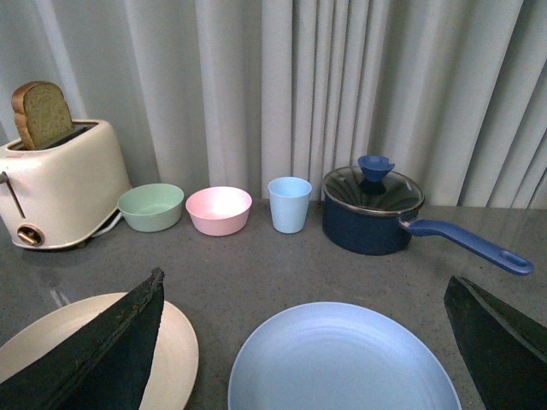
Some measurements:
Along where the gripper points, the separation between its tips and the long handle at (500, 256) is 25.2 cm.
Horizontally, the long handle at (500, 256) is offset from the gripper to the right.
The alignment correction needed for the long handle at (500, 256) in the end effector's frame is 26.7 cm right and 18.6 cm down.
